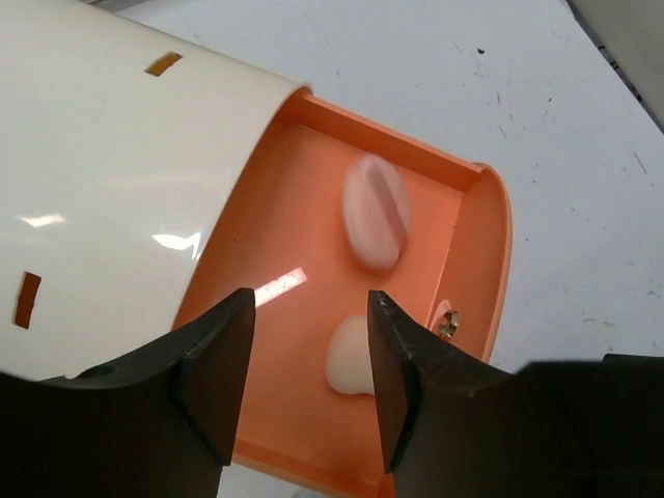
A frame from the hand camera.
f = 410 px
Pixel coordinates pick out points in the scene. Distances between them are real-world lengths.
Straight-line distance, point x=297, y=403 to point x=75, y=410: 179 millimetres.
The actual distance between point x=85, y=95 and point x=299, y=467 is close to 194 millimetres.
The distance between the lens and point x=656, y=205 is 470 millimetres.
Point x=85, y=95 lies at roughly 166 millimetres from the camera.
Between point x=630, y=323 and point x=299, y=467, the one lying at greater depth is point x=630, y=323.
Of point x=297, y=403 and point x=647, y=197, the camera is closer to point x=297, y=403.
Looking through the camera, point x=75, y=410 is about 47 millimetres away.
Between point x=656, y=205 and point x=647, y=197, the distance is 13 millimetres.
